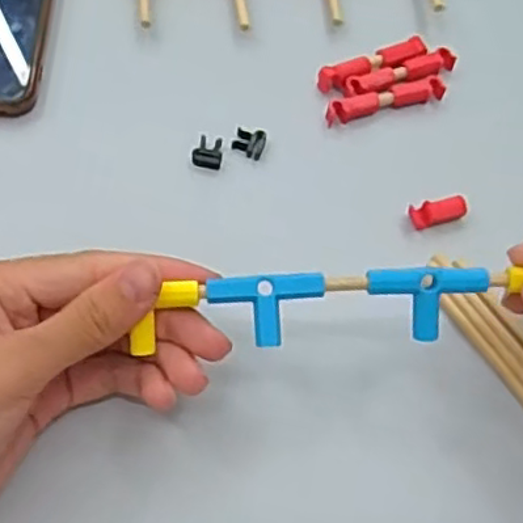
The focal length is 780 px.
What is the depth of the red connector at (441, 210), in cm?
33.9
